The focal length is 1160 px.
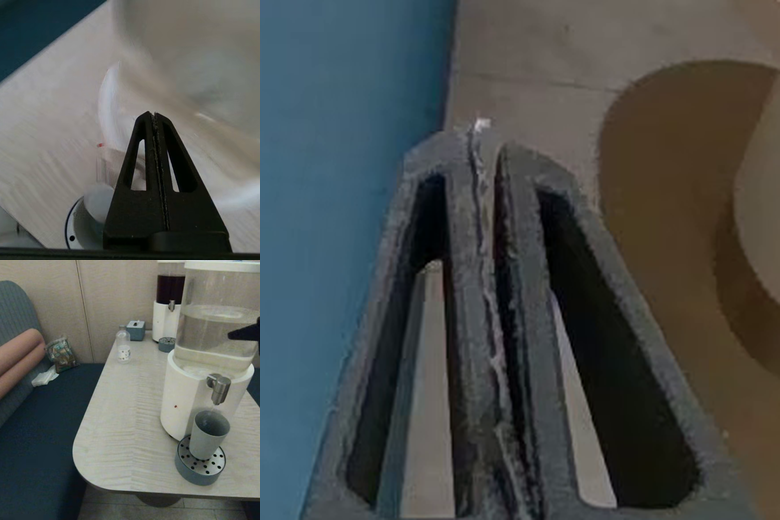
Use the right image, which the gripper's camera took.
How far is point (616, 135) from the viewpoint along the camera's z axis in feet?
4.698

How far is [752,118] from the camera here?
147.2cm

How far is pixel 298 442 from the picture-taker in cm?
57.4

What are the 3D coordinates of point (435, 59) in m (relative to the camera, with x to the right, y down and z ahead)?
(-0.060, -0.140, 0.802)

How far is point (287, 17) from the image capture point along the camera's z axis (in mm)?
778

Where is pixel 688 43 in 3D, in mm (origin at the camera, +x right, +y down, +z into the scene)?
(228, -299, 1626)

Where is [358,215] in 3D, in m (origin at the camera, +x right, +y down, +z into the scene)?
(-0.095, -0.026, 0.673)

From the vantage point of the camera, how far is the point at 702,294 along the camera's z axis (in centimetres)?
129.0

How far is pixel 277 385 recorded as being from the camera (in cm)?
58.9

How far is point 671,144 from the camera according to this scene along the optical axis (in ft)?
4.701

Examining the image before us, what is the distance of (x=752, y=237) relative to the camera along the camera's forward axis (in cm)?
120.5

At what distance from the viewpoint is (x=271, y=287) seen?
0.628m
